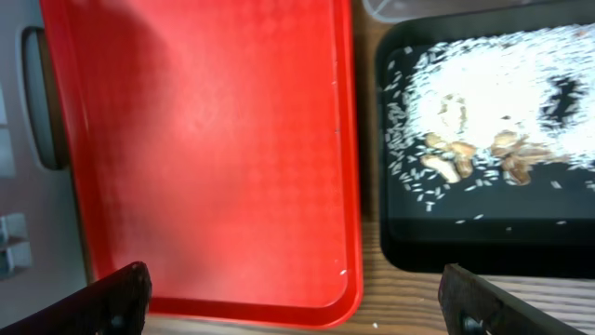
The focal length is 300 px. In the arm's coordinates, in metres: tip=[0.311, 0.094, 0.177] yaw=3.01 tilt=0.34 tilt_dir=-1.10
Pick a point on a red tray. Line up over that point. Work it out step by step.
Red tray: at (205, 84)
Going straight down, the gripper lands at: (335, 174)
Offset right in the image ≈ -0.125 m
Offset up in the image ≈ 0.082 m
Image right, in the arm's axes = (cos(yaw), sin(yaw)) = (cos(3.01), sin(3.01)) = (-0.991, 0.131)
Image up, in the arm's axes = (-sin(yaw), cos(yaw)) = (-0.131, -0.991)
Move = offset right × image right + offset up × image up = -0.125 × (-0.991, 0.131) + 0.082 × (-0.131, -0.991) = (0.113, -0.098) m
Target = tip + move = (0.311, 0.094) + (0.113, -0.098) = (0.424, -0.004) m
Length of the move = √(0.113² + (-0.098)²) = 0.150 m
Lined up before the move (within 0.02 m)? 0.150 ≥ 0.02, so no
